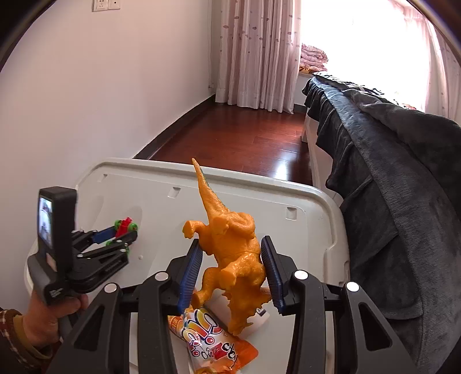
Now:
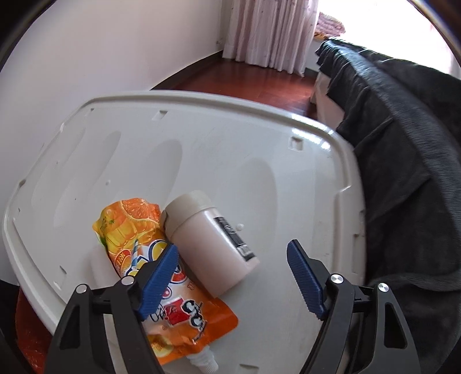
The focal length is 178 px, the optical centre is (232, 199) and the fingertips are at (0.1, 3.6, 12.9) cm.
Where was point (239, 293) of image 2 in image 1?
[257, 335]
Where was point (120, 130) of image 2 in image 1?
[139, 204]
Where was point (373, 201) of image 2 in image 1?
[356, 251]
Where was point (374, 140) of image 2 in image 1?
[357, 197]
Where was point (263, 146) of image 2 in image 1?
[264, 221]
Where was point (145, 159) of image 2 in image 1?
[170, 238]
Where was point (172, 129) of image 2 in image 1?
[187, 209]
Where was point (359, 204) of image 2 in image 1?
[344, 256]
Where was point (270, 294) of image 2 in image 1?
[279, 334]
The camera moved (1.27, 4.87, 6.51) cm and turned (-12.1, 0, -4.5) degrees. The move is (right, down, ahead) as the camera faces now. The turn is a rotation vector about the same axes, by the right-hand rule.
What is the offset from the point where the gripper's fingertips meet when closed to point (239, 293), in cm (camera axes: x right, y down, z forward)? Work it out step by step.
In image 1: (257, 335)
Lens distortion: too large to triangulate
Depth by eye ≈ 14.0 cm
Right of the camera ≈ 0.6 cm
Down from the camera ≈ 8.2 cm
From the fingertips = (right, down, depth) − fingertips = (0.6, 8.2, 14.0) − (0.1, 3.6, 12.9) = (0.5, 4.6, 1.1) cm
Between the fingers? no
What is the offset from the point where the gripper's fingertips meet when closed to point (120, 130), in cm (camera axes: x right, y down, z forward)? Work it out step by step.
In image 1: (139, 204)
Lens distortion: too large to triangulate
Depth by eye ≈ 23.9 cm
Right of the camera ≈ -19.0 cm
Down from the camera ≈ -11.7 cm
From the fingertips = (right, down, depth) − fingertips = (-19.0, -11.7, 23.9) − (0.1, 3.6, 12.9) = (-19.1, -15.3, 11.0) cm
Between the fingers? no
